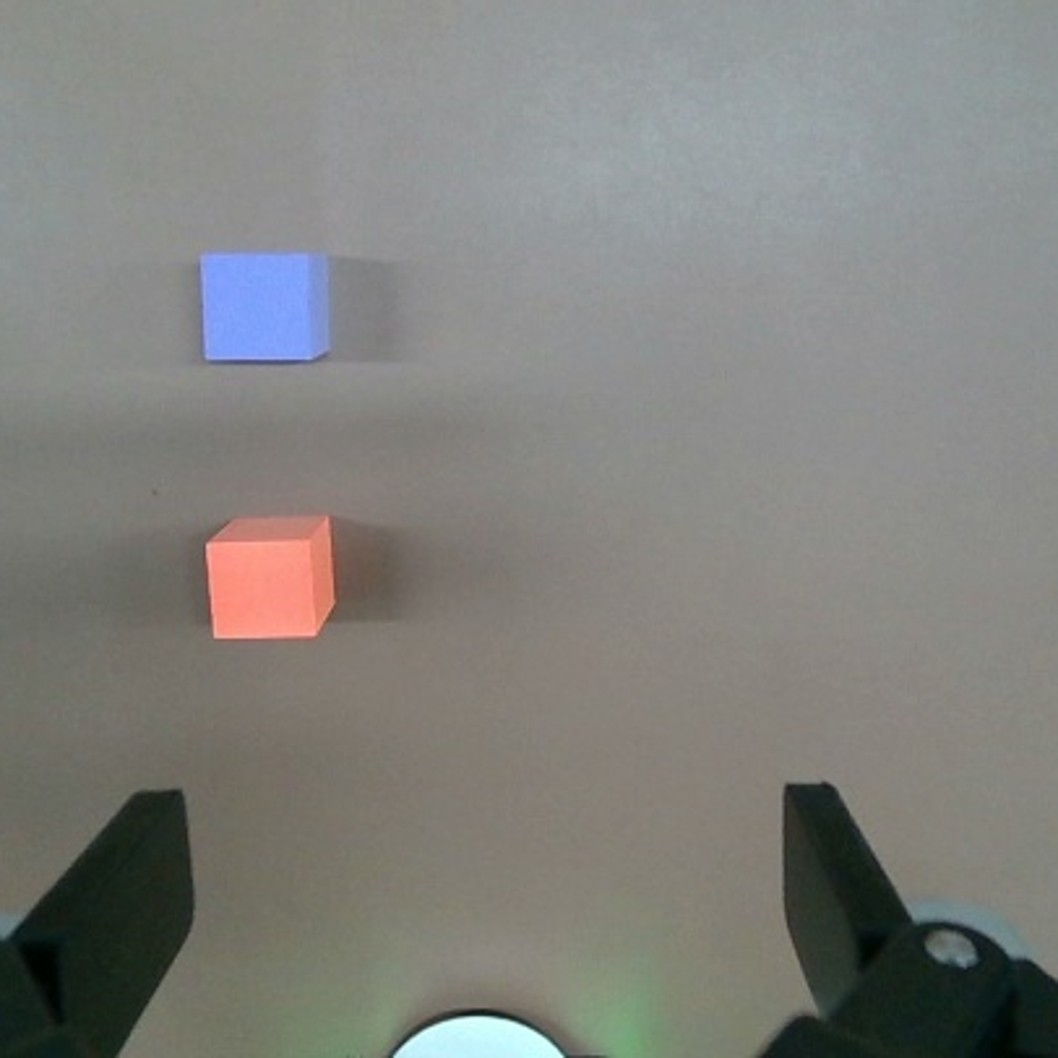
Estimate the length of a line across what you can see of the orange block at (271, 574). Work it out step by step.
Physical size ≈ 7.5 cm
Edges: (271, 517), (271, 639)
Size in the image = 639 - 517 = 122 px
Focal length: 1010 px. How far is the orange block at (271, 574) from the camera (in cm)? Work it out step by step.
Distance = focal length · physical size / size in the image = 1010 · 7.5 / 122 = 62.1 cm
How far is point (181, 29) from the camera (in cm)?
59.4
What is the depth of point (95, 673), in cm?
66.6
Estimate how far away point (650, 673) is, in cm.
67.2
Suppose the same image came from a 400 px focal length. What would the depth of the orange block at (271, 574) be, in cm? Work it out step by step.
Distance = focal length · physical size / size in the image = 400 · 7.5 / 122 = 24.6 cm
